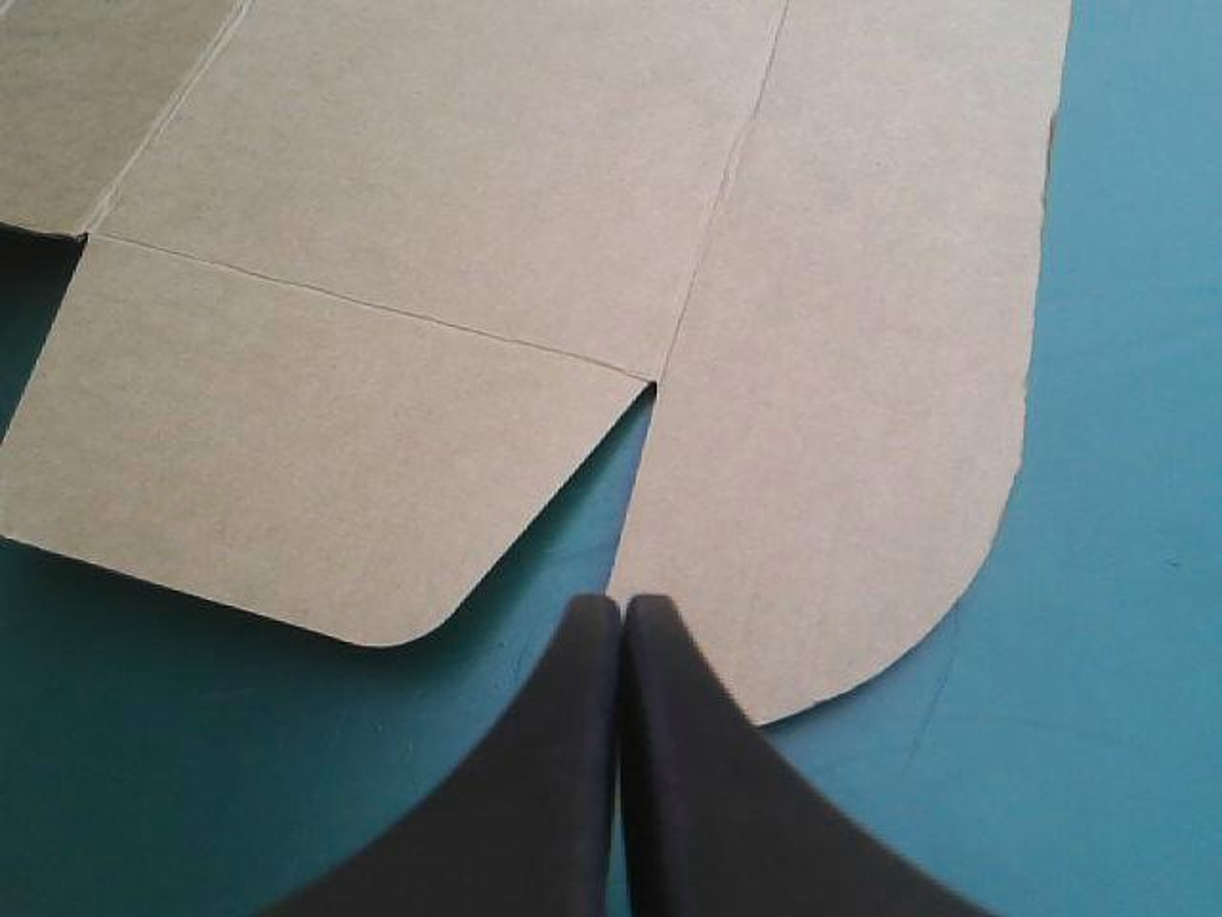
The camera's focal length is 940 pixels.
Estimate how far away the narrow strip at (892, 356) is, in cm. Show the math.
Real size ~ 9.1 cm
Edge pixels: (687, 303), (1026, 391)
Size in the image = sqrt((1026 - 687)**2 + (391 - 303)**2) = 350 px
Distance from the camera = focal length * real size / size in the image = 940 * 9.1 / 350 = 24.4 cm
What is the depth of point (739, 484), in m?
0.233
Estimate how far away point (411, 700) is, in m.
0.209
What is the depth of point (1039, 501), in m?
0.236
